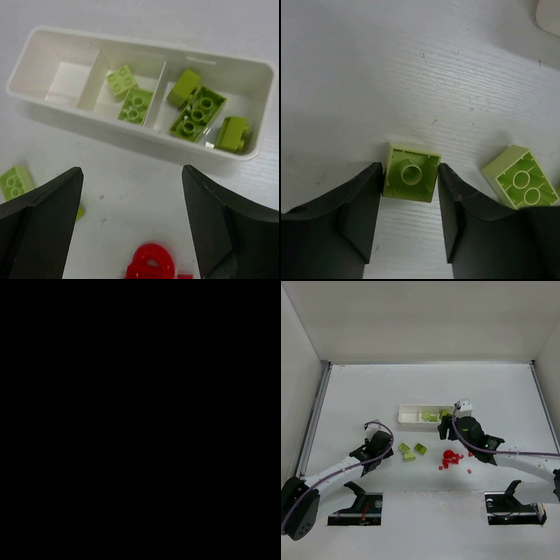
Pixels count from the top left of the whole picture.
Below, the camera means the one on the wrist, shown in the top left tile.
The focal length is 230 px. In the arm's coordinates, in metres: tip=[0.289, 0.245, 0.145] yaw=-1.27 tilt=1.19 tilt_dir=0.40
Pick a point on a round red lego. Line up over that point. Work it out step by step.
Round red lego: pixel (151, 264)
Going straight down, the gripper lands at: (162, 188)
Offset right in the image ≈ -0.015 m
Offset up in the image ≈ -0.080 m
Image right, in the arm's axes = (cos(yaw), sin(yaw)) = (cos(-1.27), sin(-1.27)) = (0.296, -0.955)
Image up, in the arm's axes = (-sin(yaw), cos(yaw)) = (0.955, 0.296)
Move = offset right × image right + offset up × image up = -0.015 × (0.296, -0.955) + (-0.080) × (0.955, 0.296) = (-0.081, -0.009) m
New position = tip + move = (0.289, 0.245) + (-0.081, -0.009) = (0.208, 0.236) m
Length of the move = √((-0.081)² + (-0.009)²) = 0.081 m
Already lined up (within 0.02 m)? 0.081 ≥ 0.02, so no
